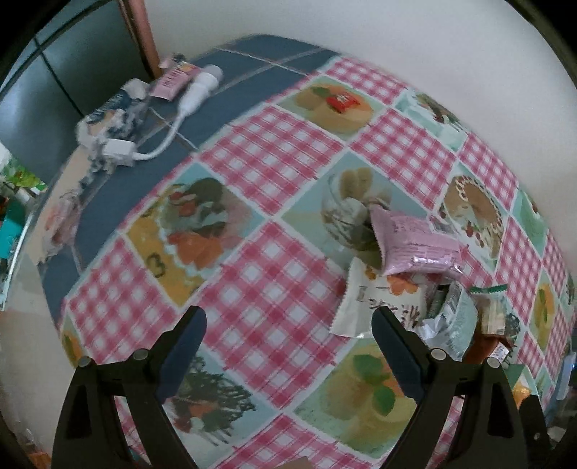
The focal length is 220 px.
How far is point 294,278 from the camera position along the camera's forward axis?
7.37 inches

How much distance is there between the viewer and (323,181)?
0.711 ft

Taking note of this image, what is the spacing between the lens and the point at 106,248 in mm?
196

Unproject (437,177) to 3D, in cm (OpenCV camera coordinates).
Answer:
(18.8, -8.8, 22.2)

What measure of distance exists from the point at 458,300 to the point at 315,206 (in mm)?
165

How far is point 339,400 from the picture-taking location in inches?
6.04

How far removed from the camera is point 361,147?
0.762 feet

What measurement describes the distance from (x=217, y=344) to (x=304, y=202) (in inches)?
5.98

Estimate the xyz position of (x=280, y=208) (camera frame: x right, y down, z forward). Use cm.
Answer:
(-0.7, -3.7, 20.7)

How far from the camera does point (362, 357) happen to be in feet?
0.543

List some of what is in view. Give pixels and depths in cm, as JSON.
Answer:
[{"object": "pink packet", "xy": [415, 249], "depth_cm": 15.6}, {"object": "pink tube", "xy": [173, 81], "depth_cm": 25.3}, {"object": "small red sweet", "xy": [343, 101], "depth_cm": 24.3}]

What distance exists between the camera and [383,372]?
0.525 ft

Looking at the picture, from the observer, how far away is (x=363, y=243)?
197 millimetres

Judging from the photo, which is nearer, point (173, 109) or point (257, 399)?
point (257, 399)

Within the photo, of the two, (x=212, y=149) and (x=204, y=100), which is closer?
(x=212, y=149)

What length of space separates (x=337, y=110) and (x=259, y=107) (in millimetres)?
106

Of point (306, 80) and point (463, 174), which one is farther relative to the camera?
point (306, 80)

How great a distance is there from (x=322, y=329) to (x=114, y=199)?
0.286m
